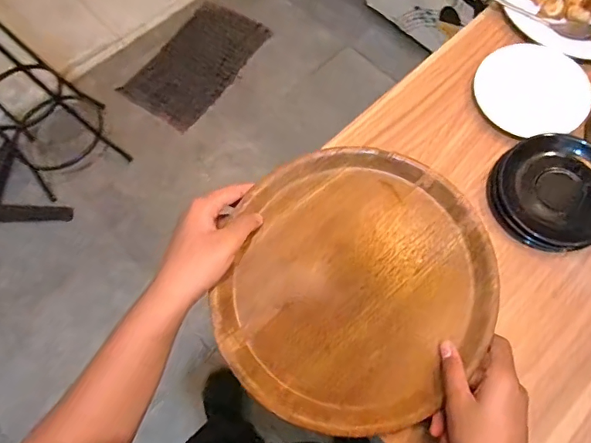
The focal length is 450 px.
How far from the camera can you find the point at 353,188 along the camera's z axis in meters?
0.505

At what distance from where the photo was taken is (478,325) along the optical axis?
1.457 ft

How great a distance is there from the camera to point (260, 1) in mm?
2103

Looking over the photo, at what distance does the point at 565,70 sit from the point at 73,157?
170.2 cm

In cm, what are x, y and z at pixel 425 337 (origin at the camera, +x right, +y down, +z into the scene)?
(13.5, 12.1, 45.4)

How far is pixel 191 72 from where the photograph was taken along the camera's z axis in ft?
6.475

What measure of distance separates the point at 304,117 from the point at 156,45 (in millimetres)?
718

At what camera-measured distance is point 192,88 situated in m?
1.949

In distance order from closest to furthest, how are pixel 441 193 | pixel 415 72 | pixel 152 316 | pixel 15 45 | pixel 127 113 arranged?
1. pixel 152 316
2. pixel 441 193
3. pixel 415 72
4. pixel 15 45
5. pixel 127 113

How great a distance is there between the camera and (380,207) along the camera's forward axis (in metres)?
0.494

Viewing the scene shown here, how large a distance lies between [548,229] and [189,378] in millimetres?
1225

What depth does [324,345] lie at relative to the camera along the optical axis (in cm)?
46.7

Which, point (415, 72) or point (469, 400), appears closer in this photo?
point (469, 400)

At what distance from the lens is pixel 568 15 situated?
599 mm

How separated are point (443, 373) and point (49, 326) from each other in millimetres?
1781

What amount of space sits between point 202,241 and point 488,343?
0.302 m

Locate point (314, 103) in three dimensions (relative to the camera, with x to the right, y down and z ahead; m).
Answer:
(0.082, -0.470, 1.811)

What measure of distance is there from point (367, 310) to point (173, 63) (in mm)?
1788

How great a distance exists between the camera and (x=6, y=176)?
179.1 centimetres

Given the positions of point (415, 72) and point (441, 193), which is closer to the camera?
point (441, 193)

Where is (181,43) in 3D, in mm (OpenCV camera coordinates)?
(-473, -756, 1998)

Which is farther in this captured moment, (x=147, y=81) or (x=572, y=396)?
(x=147, y=81)

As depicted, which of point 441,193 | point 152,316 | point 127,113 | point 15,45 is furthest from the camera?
point 127,113
